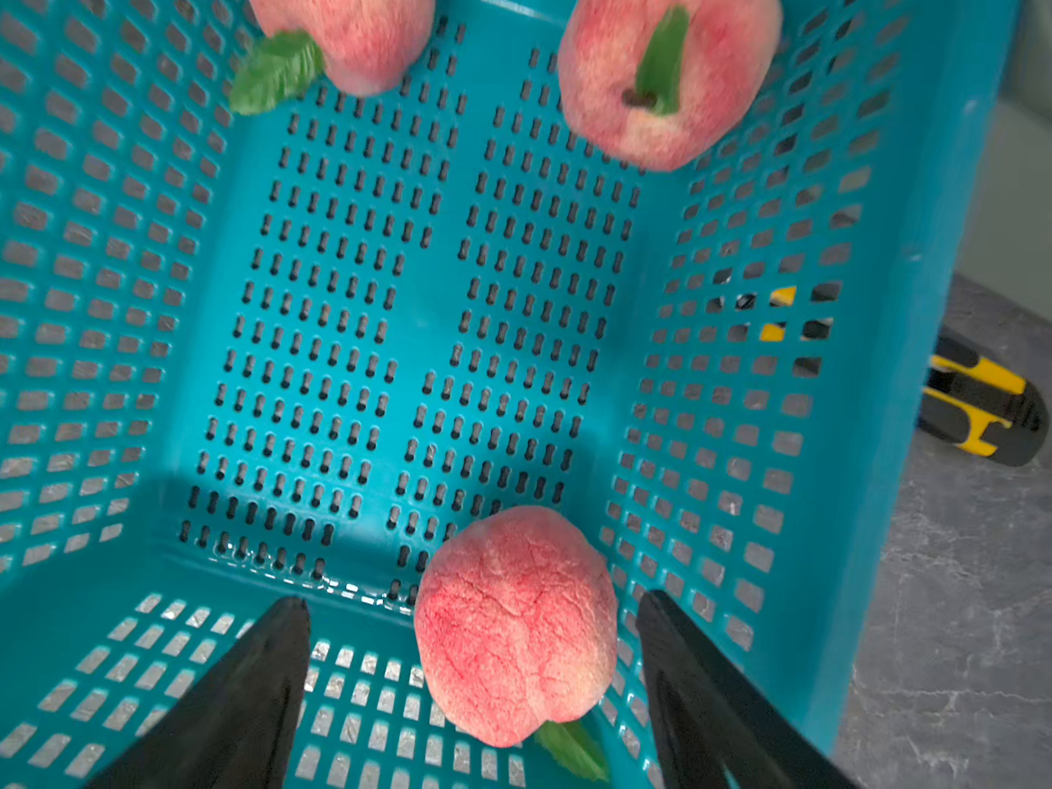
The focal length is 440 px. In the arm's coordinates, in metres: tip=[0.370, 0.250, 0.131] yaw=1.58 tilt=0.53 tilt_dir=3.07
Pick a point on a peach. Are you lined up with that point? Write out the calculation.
Peach: pixel (515, 629)
Where the gripper would land: (465, 542)
Gap right in the picture ~ 0.016 m
Gap up in the picture ~ -0.021 m
Picture right, in the arm's axes = (cos(yaw), sin(yaw)) = (cos(1.58), sin(1.58)) = (-0.009, 1.000)
Picture up, in the arm's axes = (-sin(yaw), cos(yaw)) = (-1.000, -0.009)
Move = gap right * picture right + gap up * picture up = 0.016 * (-0.009, 1.000) + (-0.021) * (-1.000, -0.009) = (0.021, 0.016) m
Goal = tip + move = (0.370, 0.250) + (0.021, 0.016) = (0.391, 0.266) m
Distance to move = sqrt(0.021**2 + 0.016**2) = 0.026 m
Lined up (within 0.02 m)? 0.026 >= 0.02, so no
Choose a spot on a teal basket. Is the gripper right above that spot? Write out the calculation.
Teal basket: pixel (54, 343)
Where the gripper would land: (465, 542)
Gap right in the picture ~ -0.138 m
Gap up in the picture ~ 0.064 m
Picture right, in the arm's axes = (cos(yaw), sin(yaw)) = (cos(1.58), sin(1.58)) = (-0.009, 1.000)
Picture up, in the arm's axes = (-sin(yaw), cos(yaw)) = (-1.000, -0.009)
Move = gap right * picture right + gap up * picture up = -0.138 * (-0.009, 1.000) + 0.064 * (-1.000, -0.009) = (-0.063, -0.139) m
Goal = tip + move = (0.370, 0.250) + (-0.063, -0.139) = (0.307, 0.111) m
Distance to move = sqrt((-0.063)**2 + (-0.139)**2) = 0.153 m
Lined up (within 0.02 m)? 0.153 >= 0.02, so no
